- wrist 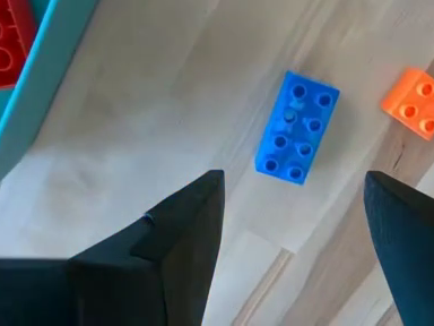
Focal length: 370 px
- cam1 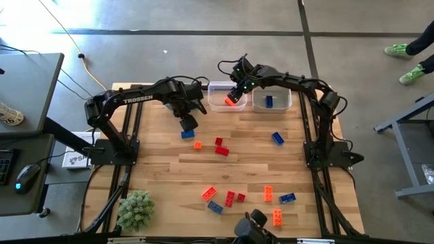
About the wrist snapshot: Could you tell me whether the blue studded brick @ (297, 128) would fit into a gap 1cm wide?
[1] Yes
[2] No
2
